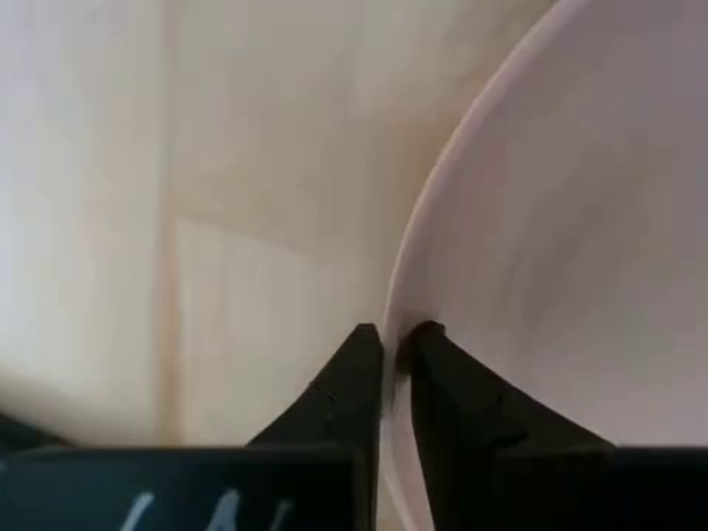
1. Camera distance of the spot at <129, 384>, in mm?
173
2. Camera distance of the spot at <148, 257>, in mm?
145
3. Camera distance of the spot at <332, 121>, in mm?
111
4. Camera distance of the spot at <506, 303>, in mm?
112
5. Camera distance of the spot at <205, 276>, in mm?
141
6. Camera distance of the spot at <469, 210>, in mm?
106
